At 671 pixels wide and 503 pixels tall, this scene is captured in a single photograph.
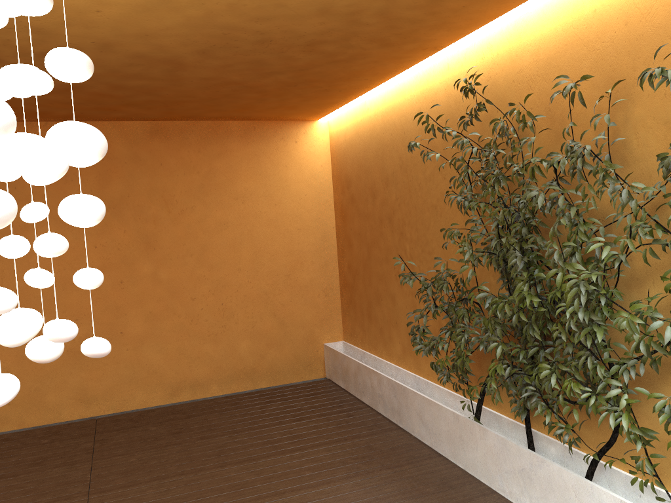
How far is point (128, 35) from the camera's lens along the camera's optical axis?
342cm

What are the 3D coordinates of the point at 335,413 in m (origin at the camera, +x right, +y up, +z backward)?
(0.00, -1.53, -5.50)

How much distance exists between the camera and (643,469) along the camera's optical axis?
8.92ft

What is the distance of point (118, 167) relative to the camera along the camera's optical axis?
5.97 m

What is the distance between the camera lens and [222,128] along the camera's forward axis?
634 centimetres

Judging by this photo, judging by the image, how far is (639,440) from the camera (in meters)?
2.65

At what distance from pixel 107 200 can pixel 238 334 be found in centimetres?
198

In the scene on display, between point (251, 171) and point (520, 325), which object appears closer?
point (520, 325)

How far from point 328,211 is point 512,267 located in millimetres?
3608

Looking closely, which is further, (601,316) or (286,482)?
(286,482)

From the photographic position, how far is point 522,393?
11.4 ft

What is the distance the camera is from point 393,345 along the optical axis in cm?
562

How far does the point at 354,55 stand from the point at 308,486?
10.0 feet

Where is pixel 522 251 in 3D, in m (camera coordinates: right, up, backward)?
(1.02, 0.00, -3.17)

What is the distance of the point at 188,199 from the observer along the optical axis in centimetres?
623

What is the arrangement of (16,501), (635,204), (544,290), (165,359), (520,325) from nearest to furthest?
(635,204) < (544,290) < (520,325) < (16,501) < (165,359)

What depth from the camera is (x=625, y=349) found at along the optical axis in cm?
277

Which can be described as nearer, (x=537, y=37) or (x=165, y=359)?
(x=537, y=37)

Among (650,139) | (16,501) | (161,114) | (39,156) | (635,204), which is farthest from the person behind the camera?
(161,114)

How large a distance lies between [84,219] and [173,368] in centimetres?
498

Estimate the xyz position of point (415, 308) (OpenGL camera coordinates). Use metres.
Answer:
(0.70, -0.51, -5.14)

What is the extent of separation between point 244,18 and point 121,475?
341 cm

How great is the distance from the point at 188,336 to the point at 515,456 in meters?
3.83
